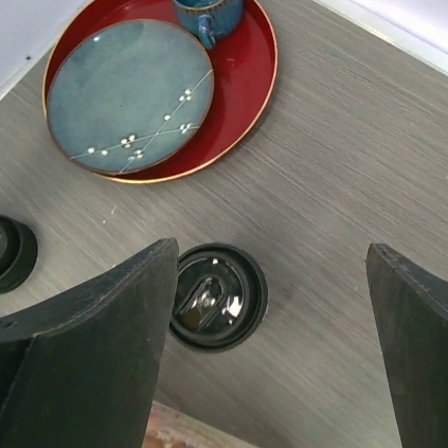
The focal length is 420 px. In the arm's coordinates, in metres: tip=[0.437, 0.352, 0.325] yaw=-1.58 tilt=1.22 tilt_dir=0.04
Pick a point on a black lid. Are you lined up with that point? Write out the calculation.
Black lid: at (220, 296)
Spot straight below the gripper: (308, 317)
Gap right in the image ≈ -0.064 m
Gap up in the image ≈ 0.007 m
Image right, in the arm's axes = (cos(yaw), sin(yaw)) = (cos(-1.58), sin(-1.58)) = (-0.009, -1.000)
Image up, in the arm's axes = (-sin(yaw), cos(yaw)) = (1.000, -0.009)
Move = gap right × image right + gap up × image up = -0.064 × (-0.009, -1.000) + 0.007 × (1.000, -0.009) = (0.008, 0.064) m
Goal = tip + move = (0.437, 0.352) + (0.008, 0.064) = (0.445, 0.416) m
Distance to move = √(0.008² + 0.064²) = 0.064 m
Lined up (within 0.02 m)? 0.064 ≥ 0.02, so no
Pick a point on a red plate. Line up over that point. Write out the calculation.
Red plate: at (245, 60)
Spot straight below the gripper: (308, 317)
Gap right in the image ≈ -0.075 m
Gap up in the image ≈ 0.311 m
Image right, in the arm's axes = (cos(yaw), sin(yaw)) = (cos(-1.58), sin(-1.58)) = (-0.009, -1.000)
Image up, in the arm's axes = (-sin(yaw), cos(yaw)) = (1.000, -0.009)
Move = gap right × image right + gap up × image up = -0.075 × (-0.009, -1.000) + 0.311 × (1.000, -0.009) = (0.312, 0.072) m
Goal = tip + move = (0.437, 0.352) + (0.312, 0.072) = (0.749, 0.424) m
Distance to move = √(0.312² + 0.072²) = 0.320 m
Already lined up (within 0.02 m)? 0.320 ≥ 0.02, so no
